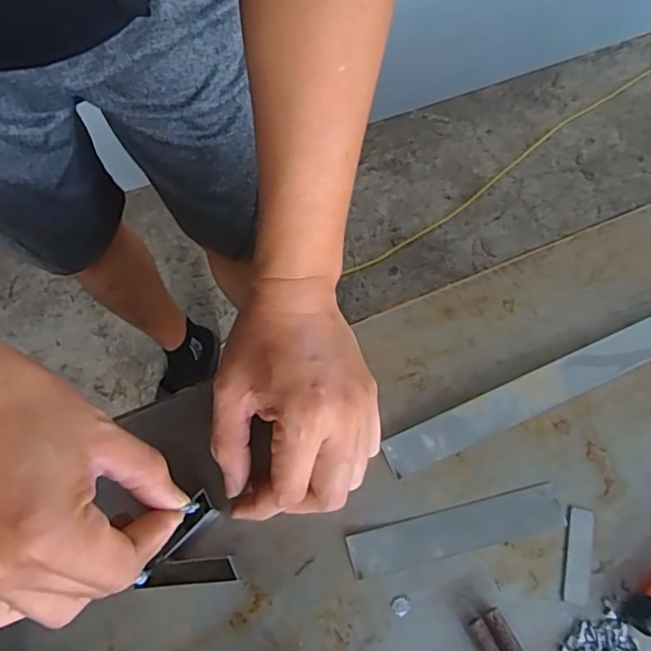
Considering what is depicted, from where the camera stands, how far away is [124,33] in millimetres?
462

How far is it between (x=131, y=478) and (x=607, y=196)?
134.0cm

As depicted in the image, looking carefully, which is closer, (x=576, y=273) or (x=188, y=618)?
(x=188, y=618)

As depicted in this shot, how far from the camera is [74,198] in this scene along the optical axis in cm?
62.2

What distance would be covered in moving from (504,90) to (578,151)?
0.25 meters

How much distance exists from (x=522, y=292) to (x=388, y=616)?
0.744 ft

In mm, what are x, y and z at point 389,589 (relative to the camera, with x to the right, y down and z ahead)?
(37, 152, 317)

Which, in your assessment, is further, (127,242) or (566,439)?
(127,242)

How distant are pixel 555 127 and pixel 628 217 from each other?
1119 millimetres

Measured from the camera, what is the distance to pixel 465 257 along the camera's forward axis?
1.25 metres

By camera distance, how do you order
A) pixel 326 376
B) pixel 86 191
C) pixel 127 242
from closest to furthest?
pixel 326 376 < pixel 86 191 < pixel 127 242

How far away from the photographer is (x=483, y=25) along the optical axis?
1.59 m

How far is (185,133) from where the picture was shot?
1.819 ft

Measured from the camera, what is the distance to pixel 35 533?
0.685 feet

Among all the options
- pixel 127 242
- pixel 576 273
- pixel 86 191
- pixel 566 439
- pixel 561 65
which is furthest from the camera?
pixel 561 65

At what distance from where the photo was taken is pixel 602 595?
0.32 m

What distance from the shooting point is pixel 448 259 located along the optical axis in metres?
1.26

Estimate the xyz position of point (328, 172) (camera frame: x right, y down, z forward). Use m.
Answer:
(0.002, -0.085, 0.306)

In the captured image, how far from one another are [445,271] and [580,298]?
86.6cm

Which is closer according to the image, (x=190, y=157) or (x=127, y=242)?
(x=190, y=157)

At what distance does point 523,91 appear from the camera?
145.1cm

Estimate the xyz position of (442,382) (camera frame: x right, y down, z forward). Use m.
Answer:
(0.077, 0.038, 0.361)

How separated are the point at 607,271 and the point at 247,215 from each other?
15.59 inches
